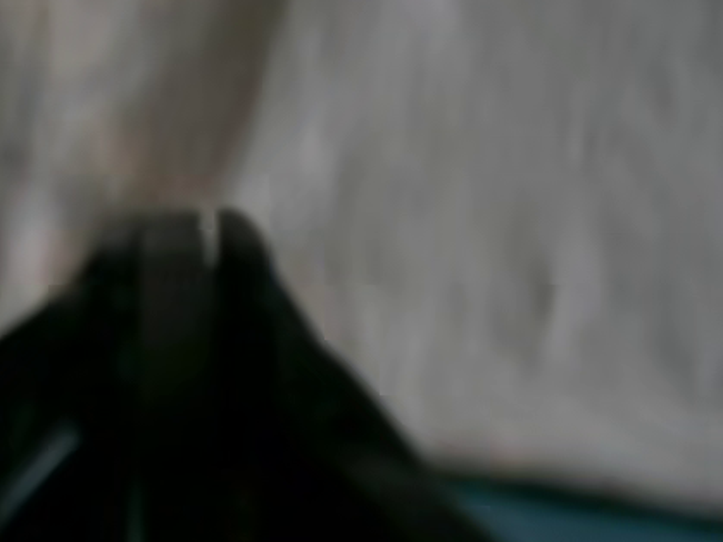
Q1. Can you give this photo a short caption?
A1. A blurry close view of a dark shape in front of a pale grey, streaky surface.

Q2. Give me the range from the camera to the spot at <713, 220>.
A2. Around 20.9 centimeters.

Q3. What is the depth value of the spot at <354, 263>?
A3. Roughly 17.6 centimeters from the viewpoint.

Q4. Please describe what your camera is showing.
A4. The picture is very blurred, with a dark, nearly black shape rising from the lower left, a mottled grey surface filling most of the view, and a strip of blue-teal at the bottom right.

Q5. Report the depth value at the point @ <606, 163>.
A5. It's 19.9 centimeters away.

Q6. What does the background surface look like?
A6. It is a blurry, mottled light grey surface with soft streaks, though it's too unclear to tell what it's made of.

